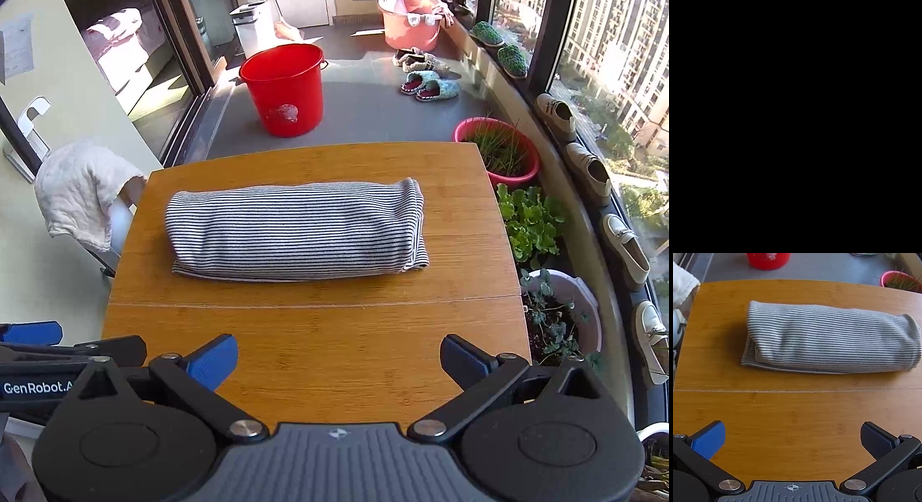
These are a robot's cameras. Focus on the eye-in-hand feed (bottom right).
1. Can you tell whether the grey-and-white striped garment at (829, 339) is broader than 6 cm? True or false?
true
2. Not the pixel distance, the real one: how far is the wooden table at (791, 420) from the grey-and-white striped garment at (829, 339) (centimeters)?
14.7 cm
